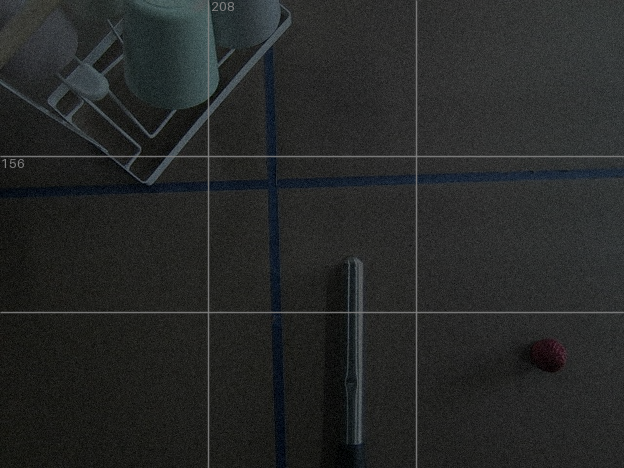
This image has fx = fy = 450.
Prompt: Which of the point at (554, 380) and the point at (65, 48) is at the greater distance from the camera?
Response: the point at (554, 380)

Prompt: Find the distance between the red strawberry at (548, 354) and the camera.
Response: 420 millimetres

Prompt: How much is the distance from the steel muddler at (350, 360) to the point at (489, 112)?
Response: 287 millimetres

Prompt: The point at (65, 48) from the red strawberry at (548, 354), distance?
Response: 499 millimetres

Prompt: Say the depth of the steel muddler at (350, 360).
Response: 423 millimetres

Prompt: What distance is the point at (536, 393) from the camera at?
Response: 442 millimetres

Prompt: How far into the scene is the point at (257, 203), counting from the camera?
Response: 452 millimetres

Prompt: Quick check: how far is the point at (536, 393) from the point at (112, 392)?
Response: 411 millimetres

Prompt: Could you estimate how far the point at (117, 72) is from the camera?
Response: 458 millimetres

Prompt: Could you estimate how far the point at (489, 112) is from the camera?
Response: 465 millimetres

